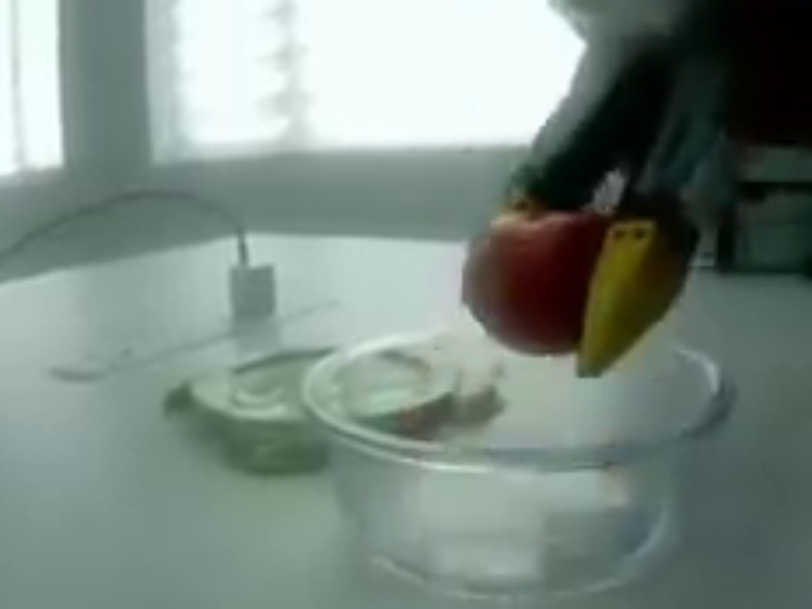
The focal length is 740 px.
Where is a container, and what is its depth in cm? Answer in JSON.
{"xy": [523, 491], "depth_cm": 21.9}
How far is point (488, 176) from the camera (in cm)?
173.3
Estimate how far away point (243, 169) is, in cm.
217.2
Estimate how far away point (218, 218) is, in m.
2.274
